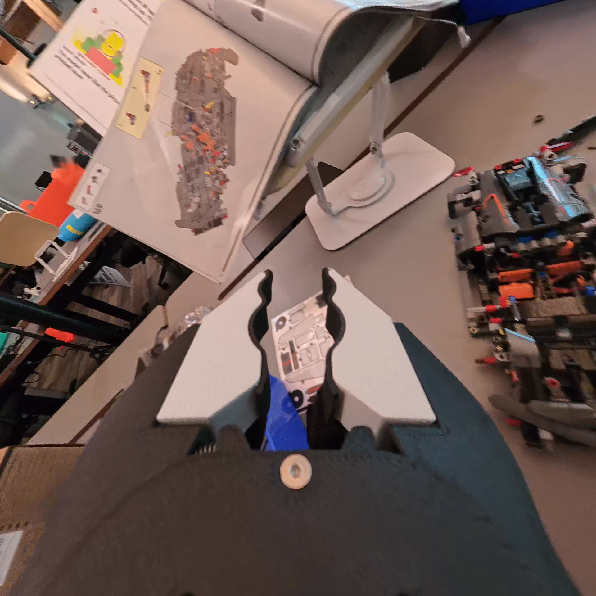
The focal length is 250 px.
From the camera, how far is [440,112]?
42.7 centimetres

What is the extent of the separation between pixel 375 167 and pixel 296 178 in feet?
0.69

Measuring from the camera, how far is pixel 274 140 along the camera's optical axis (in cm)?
26.1

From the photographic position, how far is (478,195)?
0.28 meters

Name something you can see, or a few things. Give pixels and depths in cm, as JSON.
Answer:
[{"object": "cardboard box", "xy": [19, 483], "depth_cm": 40.7}, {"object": "open instruction booklet", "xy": [180, 135], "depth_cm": 27.9}, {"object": "white stand", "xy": [380, 190], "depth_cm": 41.2}, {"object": "sticker sheet", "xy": [300, 348], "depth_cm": 36.9}]

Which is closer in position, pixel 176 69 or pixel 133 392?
pixel 133 392

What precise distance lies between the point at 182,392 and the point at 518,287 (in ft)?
0.98

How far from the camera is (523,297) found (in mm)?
237

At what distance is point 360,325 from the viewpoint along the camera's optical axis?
0.303 ft

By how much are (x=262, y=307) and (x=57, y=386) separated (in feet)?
12.64

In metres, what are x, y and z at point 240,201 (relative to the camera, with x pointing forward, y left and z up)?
(0.281, 0.065, 0.108)

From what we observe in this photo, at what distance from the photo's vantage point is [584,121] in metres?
0.28

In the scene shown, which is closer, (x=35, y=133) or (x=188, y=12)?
(x=188, y=12)

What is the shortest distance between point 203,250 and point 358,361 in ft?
0.87

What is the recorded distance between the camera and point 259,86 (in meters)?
0.26

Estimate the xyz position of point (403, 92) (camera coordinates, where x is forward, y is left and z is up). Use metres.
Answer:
(0.513, -0.216, 0.423)

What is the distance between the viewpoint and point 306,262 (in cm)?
44.5

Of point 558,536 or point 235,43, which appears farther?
point 235,43
